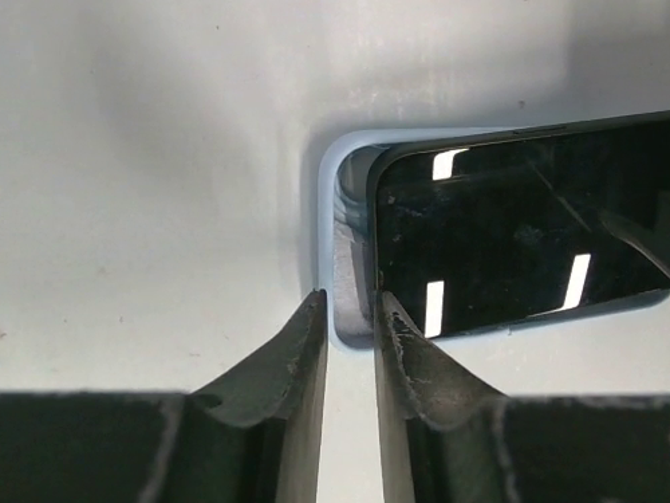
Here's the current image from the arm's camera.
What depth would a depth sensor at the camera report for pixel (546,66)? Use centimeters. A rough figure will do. Roughly 17 cm.
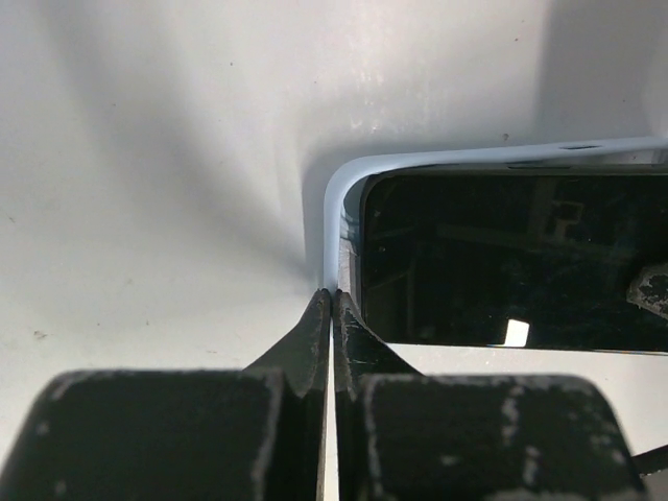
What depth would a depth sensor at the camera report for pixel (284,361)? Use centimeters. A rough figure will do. Roughly 8 cm.
